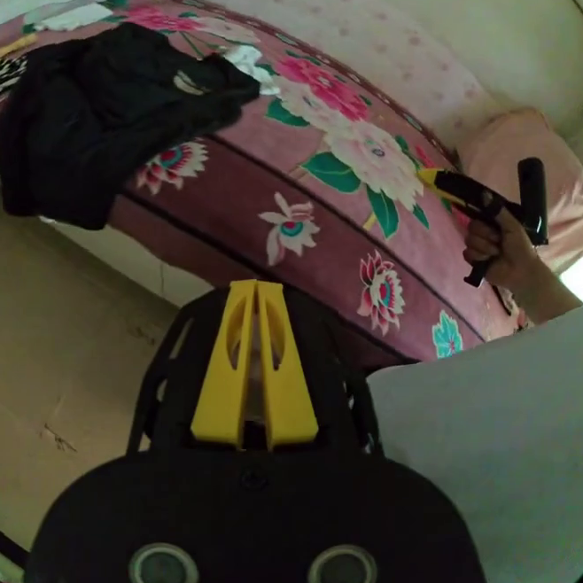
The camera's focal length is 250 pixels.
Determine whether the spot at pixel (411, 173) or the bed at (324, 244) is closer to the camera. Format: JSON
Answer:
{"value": "bed at (324, 244)"}
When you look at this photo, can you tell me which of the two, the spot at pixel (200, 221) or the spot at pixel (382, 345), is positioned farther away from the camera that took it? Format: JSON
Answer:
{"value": "spot at pixel (382, 345)"}
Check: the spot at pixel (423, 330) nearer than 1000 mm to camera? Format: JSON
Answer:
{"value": true}
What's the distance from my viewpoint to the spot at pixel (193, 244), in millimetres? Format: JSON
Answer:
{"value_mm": 373}
